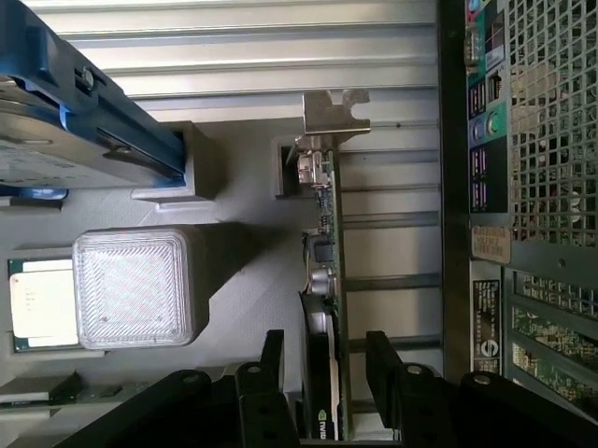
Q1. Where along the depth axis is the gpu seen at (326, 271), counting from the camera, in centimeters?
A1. 15.1

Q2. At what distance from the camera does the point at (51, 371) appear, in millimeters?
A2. 217

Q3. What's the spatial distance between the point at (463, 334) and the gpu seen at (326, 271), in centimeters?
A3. 11.5

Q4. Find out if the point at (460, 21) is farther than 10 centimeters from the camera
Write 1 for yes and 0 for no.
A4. 1

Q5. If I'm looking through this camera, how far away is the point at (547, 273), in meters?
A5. 0.148

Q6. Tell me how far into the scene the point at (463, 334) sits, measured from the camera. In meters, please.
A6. 0.214

